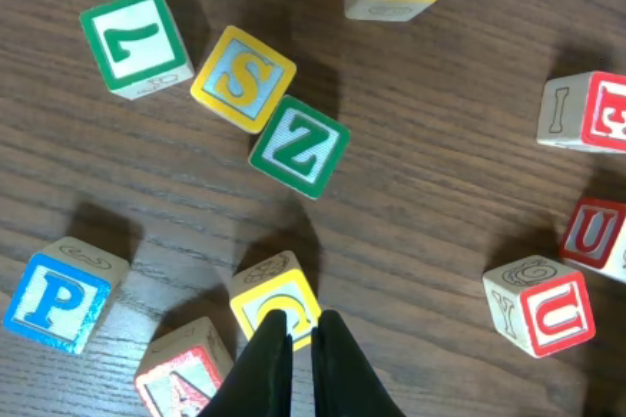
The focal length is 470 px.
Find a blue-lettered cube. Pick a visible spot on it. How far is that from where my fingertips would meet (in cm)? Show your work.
Where the fingertips would meet: pixel (294, 337), depth ≈ 9.5 cm
Blue-lettered cube: pixel (73, 277), depth ≈ 16.6 cm
Forward = object depth - fingertip depth = 16.6 - 9.5 = 7.1 cm
Right of the fingertips ≈ -8.0 cm
Down from the fingertips ≈ 0.4 cm
Distance = √(forward² + right² + down²) = √(7.1² + (-8.0)² + 0.4²) = 10.7 cm
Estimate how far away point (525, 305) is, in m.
0.19
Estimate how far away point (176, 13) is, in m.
0.20
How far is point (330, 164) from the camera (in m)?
0.18
